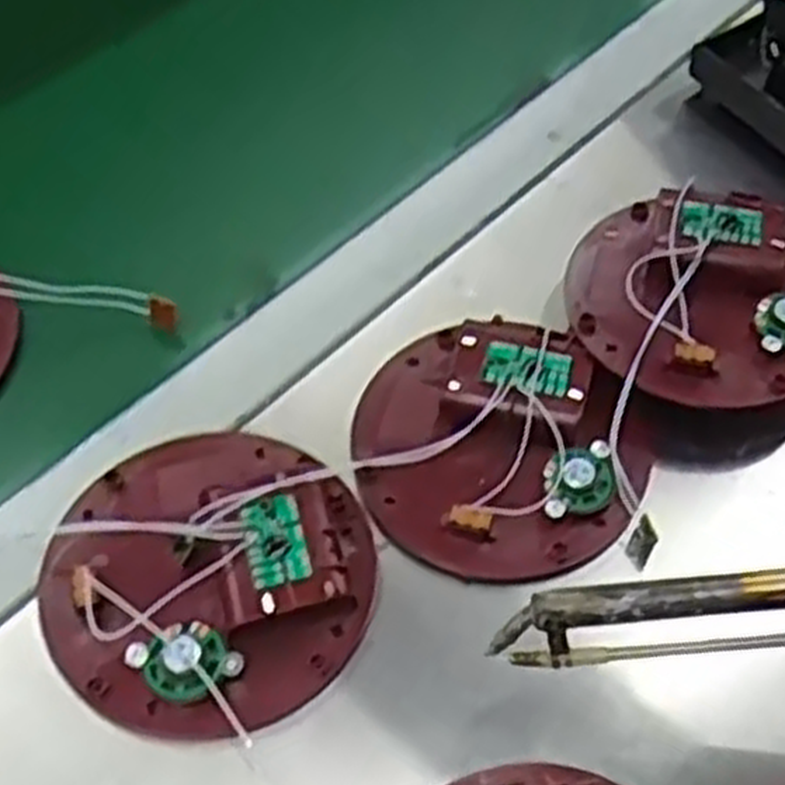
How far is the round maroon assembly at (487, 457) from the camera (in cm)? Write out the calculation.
Edges: (350, 457), (608, 459)
Physical size ≈ 10.6 cm
Size in pixels = √((608 − 350)² + (459 − 457)²) = 258 px
Focal length ≈ 1080 px
Distance = focal length × physical size / size in pixels = 1080 × 10.6 / 258 = 44.4 cm
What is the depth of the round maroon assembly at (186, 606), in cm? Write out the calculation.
Edges: (36, 586), (378, 586)
Physical size ≈ 12.8 cm
Size in pixels = 378 − 36 = 342 px
Distance = focal length × physical size / size in pixels = 1080 × 12.8 / 342 = 40.4 cm
